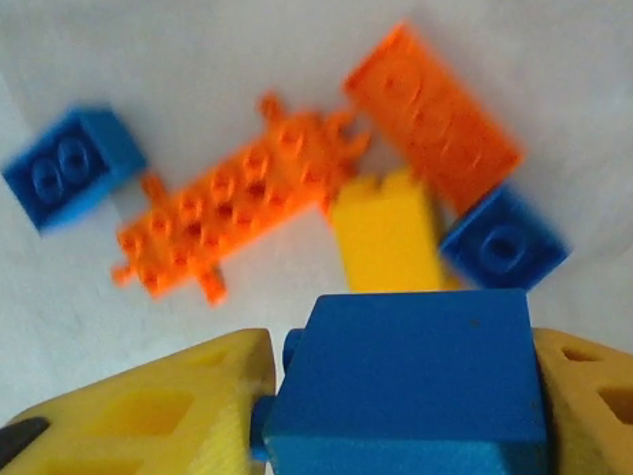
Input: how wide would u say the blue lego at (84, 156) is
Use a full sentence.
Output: The blue lego at (84, 156) is approximately 0.034 m in width.
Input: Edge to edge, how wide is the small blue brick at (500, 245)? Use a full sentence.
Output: Side to side, the width of the small blue brick at (500, 245) is about 0.033 m.
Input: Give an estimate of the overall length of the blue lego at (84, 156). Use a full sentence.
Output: The overall length of the blue lego at (84, 156) works out to 0.053 m.
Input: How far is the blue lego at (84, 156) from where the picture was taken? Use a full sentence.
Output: The range from the camera to the blue lego at (84, 156) is 0.214 m.
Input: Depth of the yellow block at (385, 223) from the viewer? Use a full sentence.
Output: The yellow block at (385, 223) has a depth from the camera of 0.178 m.
